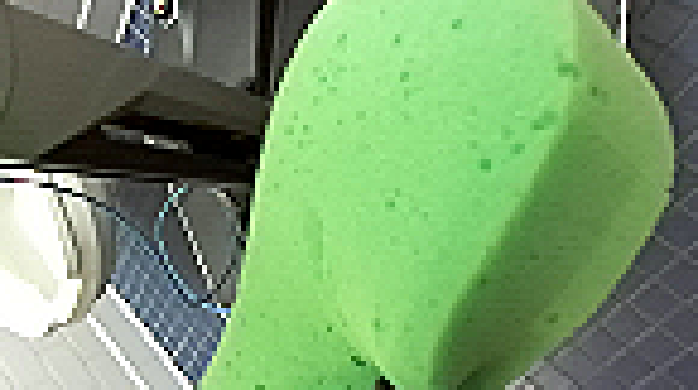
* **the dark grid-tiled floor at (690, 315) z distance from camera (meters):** 0.586
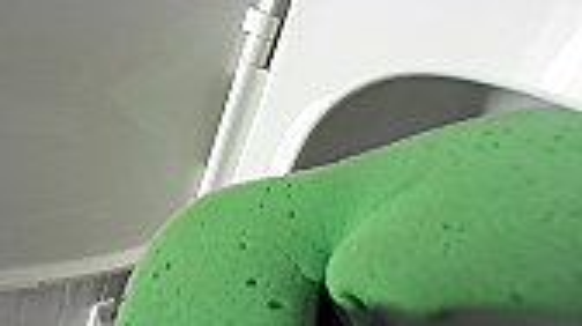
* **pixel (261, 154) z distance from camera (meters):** 0.266
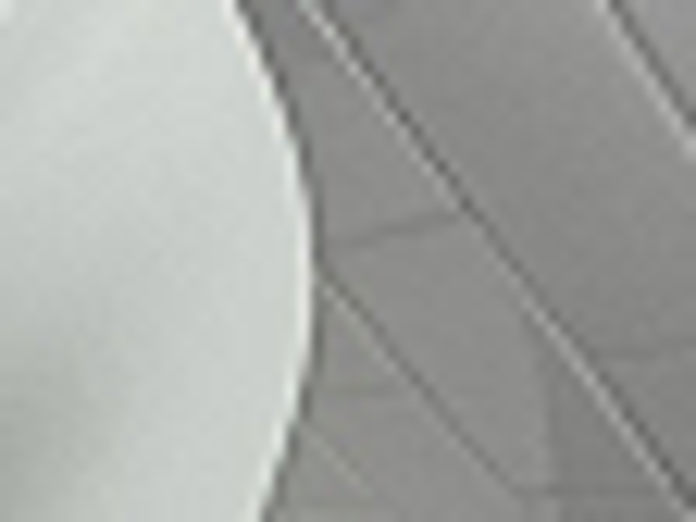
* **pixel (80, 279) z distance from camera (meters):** 0.272
